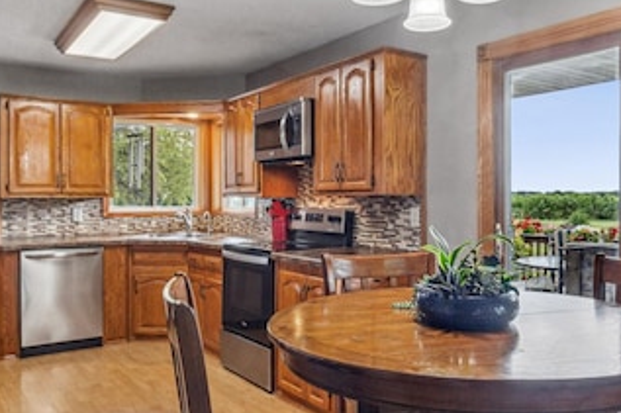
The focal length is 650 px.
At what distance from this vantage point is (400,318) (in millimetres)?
1873

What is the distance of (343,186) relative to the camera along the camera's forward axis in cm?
408

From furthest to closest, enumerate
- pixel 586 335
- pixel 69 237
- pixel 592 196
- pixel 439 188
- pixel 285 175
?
pixel 69 237
pixel 285 175
pixel 439 188
pixel 592 196
pixel 586 335

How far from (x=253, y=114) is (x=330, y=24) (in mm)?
1099

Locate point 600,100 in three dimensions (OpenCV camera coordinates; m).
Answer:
(1.39, -0.51, 2.98)

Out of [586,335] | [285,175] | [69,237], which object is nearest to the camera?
[586,335]

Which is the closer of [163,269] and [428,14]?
[428,14]

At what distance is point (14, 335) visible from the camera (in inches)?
206

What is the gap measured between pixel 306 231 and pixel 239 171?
0.98 meters

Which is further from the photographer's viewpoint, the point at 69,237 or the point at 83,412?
the point at 69,237

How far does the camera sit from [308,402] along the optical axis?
3.80 meters

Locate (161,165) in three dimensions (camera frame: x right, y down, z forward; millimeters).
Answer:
(-1442, -414, 6563)

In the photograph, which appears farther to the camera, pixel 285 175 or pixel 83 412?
pixel 285 175

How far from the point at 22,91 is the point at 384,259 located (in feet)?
15.0

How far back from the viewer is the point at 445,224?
3.71 metres

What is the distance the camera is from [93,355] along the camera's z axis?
529cm

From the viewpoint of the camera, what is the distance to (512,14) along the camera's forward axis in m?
3.23

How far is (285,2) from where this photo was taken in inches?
154

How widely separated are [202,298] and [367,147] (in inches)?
83.8

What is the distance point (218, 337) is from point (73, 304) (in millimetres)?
1277

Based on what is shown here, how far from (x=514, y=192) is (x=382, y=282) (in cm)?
94

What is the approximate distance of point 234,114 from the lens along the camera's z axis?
556cm

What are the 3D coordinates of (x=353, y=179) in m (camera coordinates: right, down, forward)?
(0.28, -0.17, 4.00)
